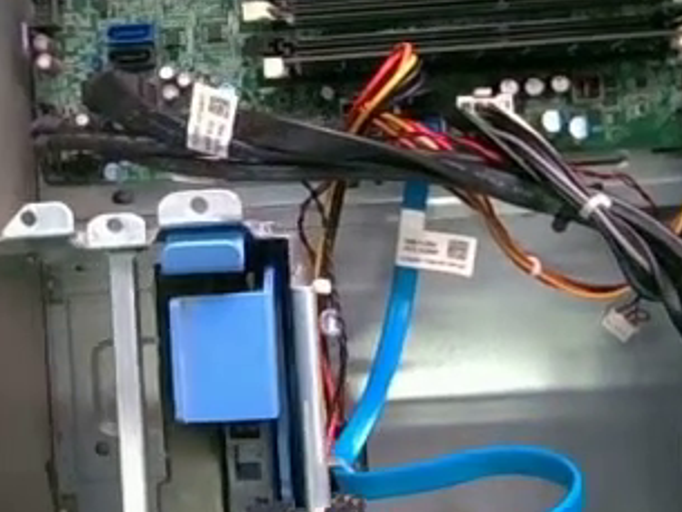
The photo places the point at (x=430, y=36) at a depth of 31 centimetres.
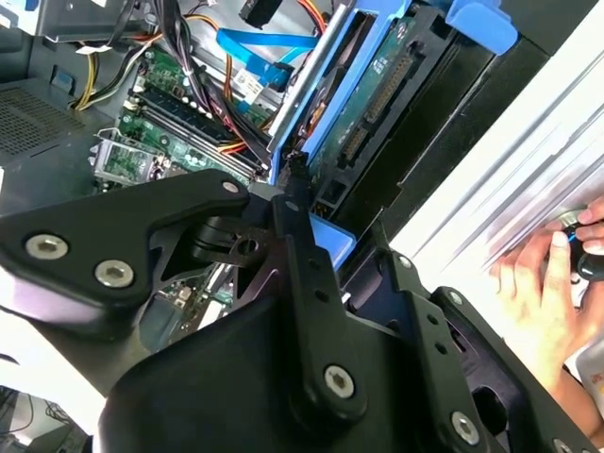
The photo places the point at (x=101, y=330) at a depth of 6 centimetres.
